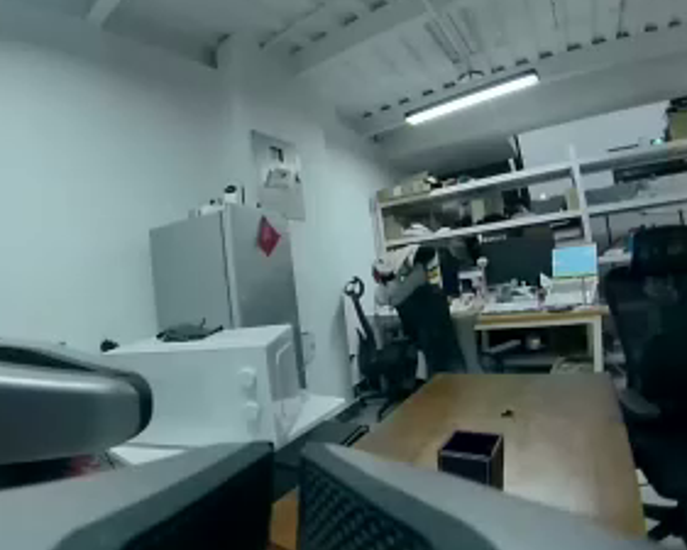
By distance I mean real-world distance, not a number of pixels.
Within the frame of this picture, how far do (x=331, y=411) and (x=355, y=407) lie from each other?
218.3cm

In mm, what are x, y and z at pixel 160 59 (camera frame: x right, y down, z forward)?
(-1083, -1311, 1860)

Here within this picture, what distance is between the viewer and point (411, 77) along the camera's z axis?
3188 mm

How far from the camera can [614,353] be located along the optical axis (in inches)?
114.49

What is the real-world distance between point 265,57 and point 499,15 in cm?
181.1

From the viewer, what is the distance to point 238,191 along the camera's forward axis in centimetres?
175.3

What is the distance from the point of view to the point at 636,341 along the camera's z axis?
1171 mm

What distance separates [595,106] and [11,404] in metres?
4.354

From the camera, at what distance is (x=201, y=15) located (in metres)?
1.955

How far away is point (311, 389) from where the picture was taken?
257.3 cm

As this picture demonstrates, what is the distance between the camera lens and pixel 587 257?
241.6 cm

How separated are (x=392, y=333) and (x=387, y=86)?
2342 mm

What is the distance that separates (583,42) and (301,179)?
2.857 meters

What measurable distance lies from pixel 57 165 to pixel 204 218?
754 mm

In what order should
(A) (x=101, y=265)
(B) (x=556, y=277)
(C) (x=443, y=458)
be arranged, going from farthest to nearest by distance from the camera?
(B) (x=556, y=277) → (A) (x=101, y=265) → (C) (x=443, y=458)

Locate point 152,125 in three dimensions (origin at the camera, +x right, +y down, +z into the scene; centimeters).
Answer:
(-105.7, -84.3, 180.8)

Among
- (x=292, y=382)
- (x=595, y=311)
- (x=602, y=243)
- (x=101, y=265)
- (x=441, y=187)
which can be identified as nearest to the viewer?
(x=292, y=382)

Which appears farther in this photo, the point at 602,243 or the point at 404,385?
the point at 602,243

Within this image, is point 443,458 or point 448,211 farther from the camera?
point 448,211

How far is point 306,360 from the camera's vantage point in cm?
249.2

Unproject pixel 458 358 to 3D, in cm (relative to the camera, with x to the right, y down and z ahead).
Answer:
(59.9, 43.0, 188.7)

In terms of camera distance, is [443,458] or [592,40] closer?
[443,458]

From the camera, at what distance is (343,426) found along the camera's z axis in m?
1.596
